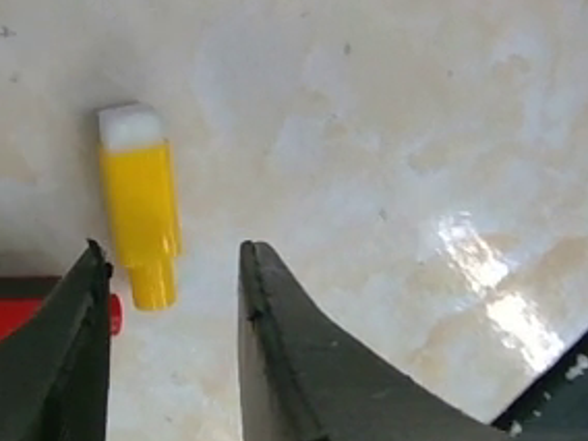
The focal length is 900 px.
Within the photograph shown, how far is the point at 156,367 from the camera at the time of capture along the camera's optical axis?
19.8 cm

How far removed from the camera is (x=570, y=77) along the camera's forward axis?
0.22m

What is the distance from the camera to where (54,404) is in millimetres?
82

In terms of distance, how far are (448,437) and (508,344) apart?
16.6 centimetres

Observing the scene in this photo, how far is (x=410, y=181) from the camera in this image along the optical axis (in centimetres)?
20.9

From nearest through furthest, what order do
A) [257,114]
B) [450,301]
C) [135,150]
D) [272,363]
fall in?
[272,363]
[135,150]
[257,114]
[450,301]

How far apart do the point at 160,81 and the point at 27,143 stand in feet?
0.10

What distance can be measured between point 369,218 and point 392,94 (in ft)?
0.09

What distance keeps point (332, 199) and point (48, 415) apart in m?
0.13

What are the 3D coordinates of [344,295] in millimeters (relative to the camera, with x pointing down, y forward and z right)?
(17, 212, 11)

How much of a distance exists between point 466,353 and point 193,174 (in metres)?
0.09

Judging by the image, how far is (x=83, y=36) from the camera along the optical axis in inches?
6.60

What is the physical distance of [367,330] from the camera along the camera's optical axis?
8.59 inches

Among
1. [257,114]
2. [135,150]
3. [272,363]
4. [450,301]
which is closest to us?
[272,363]

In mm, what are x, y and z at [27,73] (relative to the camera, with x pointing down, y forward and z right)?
(-28, 165, -51)

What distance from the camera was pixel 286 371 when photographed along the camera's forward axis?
0.10 meters

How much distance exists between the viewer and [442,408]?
0.289ft

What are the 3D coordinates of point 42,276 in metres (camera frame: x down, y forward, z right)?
(0.011, 0.180, -0.052)

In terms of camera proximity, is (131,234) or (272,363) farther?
(131,234)

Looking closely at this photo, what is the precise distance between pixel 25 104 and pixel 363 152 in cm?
7.5

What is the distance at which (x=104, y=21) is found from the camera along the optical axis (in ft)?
0.55

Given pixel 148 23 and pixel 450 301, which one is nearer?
pixel 148 23

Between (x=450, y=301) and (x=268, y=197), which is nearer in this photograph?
(x=268, y=197)
